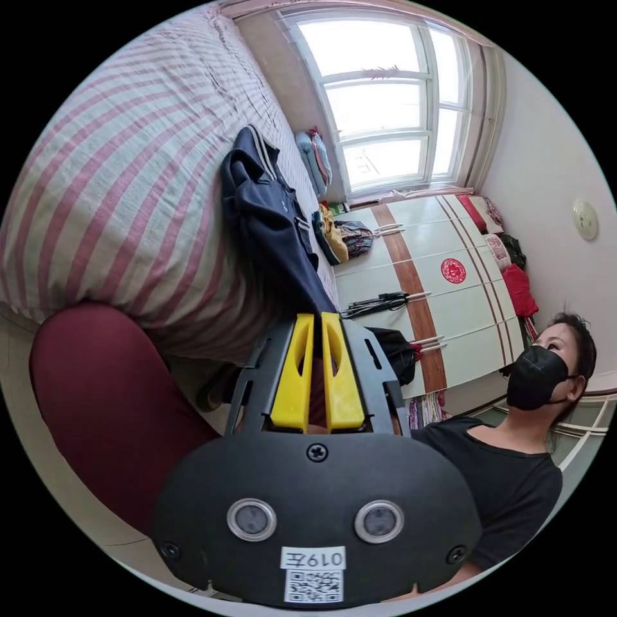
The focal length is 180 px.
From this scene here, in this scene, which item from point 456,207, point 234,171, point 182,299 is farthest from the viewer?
point 456,207

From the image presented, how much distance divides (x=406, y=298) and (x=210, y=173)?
9.283ft

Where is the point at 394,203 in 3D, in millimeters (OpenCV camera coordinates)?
(1730, -2251, 3094)

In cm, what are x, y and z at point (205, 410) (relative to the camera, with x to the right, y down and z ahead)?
(-70.5, 64.9, 98.5)

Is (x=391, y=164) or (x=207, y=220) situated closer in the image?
(x=207, y=220)

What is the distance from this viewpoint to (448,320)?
2.295m

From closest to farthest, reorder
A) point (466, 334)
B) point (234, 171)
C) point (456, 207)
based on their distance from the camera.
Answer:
point (234, 171)
point (466, 334)
point (456, 207)

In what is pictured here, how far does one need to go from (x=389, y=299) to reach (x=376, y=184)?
2806mm

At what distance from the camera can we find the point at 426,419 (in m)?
2.175

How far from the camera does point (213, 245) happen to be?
0.280 meters

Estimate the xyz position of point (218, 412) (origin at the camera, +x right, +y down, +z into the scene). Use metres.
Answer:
(-0.679, 0.735, 1.114)

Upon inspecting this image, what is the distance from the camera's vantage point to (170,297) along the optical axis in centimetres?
22.4

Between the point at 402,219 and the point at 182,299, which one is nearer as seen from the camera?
the point at 182,299

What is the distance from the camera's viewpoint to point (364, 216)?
127.32 inches

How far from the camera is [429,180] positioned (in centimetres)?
304.5

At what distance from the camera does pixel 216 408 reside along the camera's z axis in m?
1.031

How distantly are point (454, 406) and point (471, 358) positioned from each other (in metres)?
0.903

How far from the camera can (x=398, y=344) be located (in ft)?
7.604

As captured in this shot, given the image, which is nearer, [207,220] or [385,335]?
[207,220]

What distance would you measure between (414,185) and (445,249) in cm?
195.9

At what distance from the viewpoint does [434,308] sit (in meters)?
2.415

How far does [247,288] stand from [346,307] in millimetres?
2595

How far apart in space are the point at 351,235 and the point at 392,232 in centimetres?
85.3
